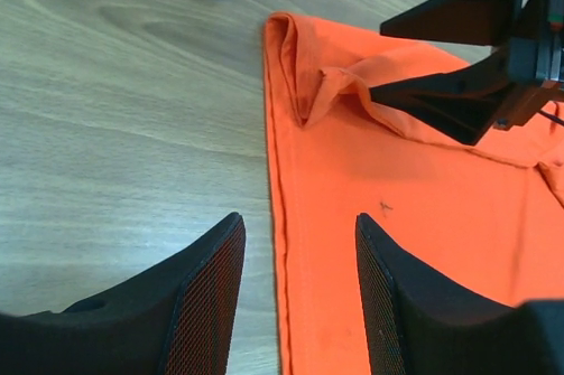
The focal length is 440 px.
The gripper's remaining advance to be level with the orange fabric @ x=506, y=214 is 16.7 cm.
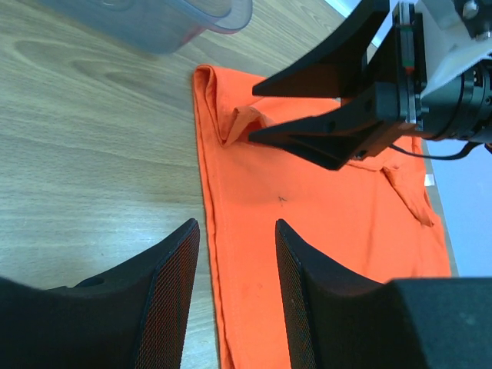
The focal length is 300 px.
The gripper's remaining advance to be level with the orange fabric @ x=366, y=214 is 17.5 cm.
